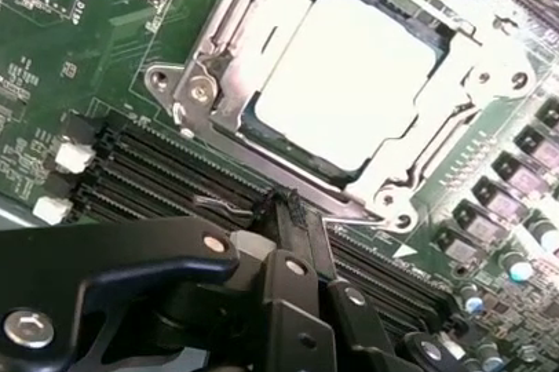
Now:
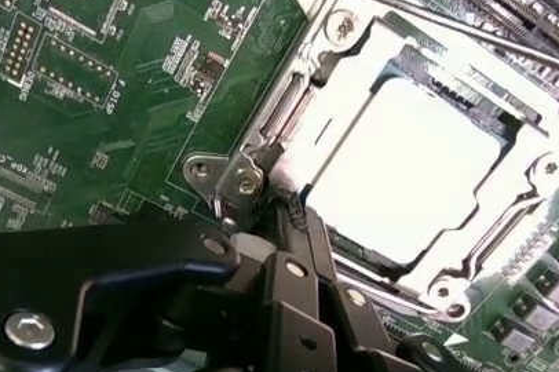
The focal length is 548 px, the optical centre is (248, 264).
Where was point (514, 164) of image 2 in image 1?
[449, 74]
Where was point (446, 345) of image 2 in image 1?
[396, 256]
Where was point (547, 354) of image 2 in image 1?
[492, 268]
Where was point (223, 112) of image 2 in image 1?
[179, 23]
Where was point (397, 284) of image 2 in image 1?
[345, 193]
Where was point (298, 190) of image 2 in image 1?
[247, 97]
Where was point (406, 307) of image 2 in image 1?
[355, 216]
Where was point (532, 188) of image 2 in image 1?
[468, 98]
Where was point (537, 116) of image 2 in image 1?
[473, 28]
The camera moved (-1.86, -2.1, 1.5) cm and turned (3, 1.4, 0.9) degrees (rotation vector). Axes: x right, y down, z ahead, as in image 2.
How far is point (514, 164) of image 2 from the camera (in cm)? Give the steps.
Match in image 1: (449, 74)
Lens distortion: small
Corrected for the turn = (449, 74) rotated by (-3, -1.4, -0.9) degrees = (428, 104)
Disparity in x = 428 − 514 = -86 px
Pixels from centre = 428 − 248 = 180 px
Depth = (focal length × move right − pixels from centre × move ahead) / disparity = (548 × (-1.86) − 180 × 1.5) / (-86) = (-1019.28 − 270) / (-86) = -1289.28 / (-86) = 15.0 cm
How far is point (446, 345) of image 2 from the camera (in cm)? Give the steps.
Match in image 1: (396, 256)
Lens distortion: small
Corrected for the turn = (396, 256) rotated by (-3, -1.4, -0.9) degrees = (382, 282)
Disparity in x = 382 − 446 = -64 px
Pixels from centre = 382 − 248 = 134 px
Depth = (focal length × move right − pixels from centre × move ahead) / disparity = (548 × (-1.86) − 134 × 1.5) / (-64) = (-1019.28 − 201) / (-64) = -1220.28 / (-64) = 19.1 cm
